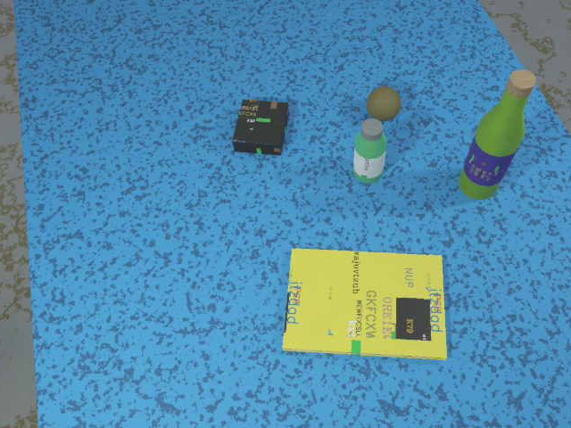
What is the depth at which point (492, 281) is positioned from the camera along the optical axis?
0.751 meters

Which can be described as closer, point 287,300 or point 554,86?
point 287,300

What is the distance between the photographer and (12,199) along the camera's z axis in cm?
190.0

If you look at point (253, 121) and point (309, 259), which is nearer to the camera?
point (309, 259)

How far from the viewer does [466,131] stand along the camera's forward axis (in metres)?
0.878

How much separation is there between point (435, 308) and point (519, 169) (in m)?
0.278

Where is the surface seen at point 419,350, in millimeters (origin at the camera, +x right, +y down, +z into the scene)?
(176, 179, 702)

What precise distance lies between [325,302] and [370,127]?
252 mm

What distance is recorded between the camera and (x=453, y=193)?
2.703 feet

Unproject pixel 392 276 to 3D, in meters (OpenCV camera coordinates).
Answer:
(0.150, 0.088, 0.755)

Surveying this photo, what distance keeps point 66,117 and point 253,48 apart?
1.156 feet

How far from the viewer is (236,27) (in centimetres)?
103.7

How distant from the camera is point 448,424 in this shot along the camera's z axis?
666 millimetres

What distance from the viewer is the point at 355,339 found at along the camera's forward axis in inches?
28.22

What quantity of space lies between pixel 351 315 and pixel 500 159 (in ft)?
0.956

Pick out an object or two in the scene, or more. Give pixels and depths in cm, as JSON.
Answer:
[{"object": "book", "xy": [366, 304], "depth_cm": 73.9}, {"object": "box", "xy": [260, 127], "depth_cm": 87.8}, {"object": "bottle", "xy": [369, 152], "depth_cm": 77.5}]

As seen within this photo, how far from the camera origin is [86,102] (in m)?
0.972

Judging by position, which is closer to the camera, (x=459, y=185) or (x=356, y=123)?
(x=459, y=185)
